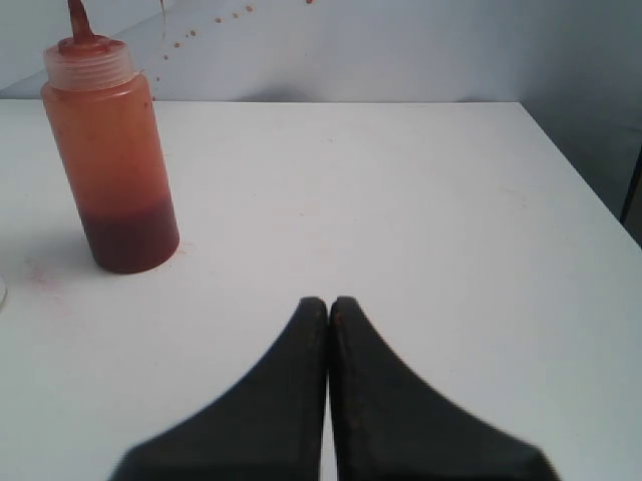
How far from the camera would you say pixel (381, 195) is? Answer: 19.9 inches
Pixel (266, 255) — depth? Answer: 16.7 inches
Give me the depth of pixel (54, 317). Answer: 14.2 inches
